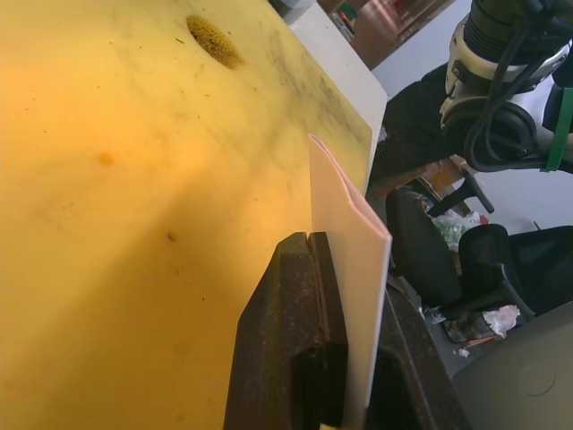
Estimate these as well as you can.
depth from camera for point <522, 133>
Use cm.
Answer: 24.8
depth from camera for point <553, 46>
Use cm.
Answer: 20.2
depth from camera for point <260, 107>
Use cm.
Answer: 22.5
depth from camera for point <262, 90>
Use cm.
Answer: 24.0
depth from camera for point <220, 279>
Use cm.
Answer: 13.8
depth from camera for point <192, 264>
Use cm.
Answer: 13.1
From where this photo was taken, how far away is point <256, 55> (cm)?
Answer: 25.9
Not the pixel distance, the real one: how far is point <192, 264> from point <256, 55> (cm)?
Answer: 18.7
